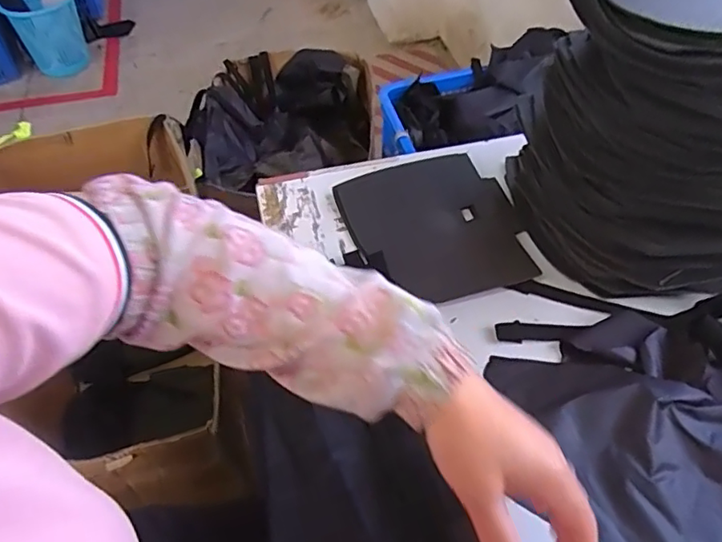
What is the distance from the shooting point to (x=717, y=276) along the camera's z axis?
588 mm

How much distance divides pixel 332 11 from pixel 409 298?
7.219 feet

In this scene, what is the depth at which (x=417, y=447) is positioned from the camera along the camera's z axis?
0.47m

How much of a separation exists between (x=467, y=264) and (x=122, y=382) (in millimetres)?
984

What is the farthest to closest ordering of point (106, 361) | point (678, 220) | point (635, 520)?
point (106, 361) > point (678, 220) > point (635, 520)

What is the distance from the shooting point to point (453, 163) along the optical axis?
2.423 feet

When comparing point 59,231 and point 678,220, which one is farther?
point 678,220

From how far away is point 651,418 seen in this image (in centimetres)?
52.1

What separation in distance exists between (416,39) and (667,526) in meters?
2.06

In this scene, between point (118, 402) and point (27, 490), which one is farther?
point (118, 402)

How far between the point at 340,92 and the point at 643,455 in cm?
107.0

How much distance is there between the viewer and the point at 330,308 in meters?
0.33

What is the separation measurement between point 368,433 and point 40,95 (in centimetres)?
214.6

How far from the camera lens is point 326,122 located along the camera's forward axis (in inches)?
55.52

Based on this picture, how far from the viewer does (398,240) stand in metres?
0.71

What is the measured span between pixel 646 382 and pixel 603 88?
0.29 metres

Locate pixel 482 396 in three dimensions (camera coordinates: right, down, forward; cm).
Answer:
(7.0, 7.2, 32.5)

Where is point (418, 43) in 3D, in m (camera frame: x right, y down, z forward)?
(0.227, -0.902, 2.222)

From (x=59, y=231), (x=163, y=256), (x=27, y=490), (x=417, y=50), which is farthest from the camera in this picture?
(x=417, y=50)

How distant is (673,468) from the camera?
19.75 inches

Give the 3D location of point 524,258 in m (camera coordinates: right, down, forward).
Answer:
(0.198, -0.015, 0.684)

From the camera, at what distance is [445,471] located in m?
0.32

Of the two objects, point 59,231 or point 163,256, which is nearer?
point 59,231
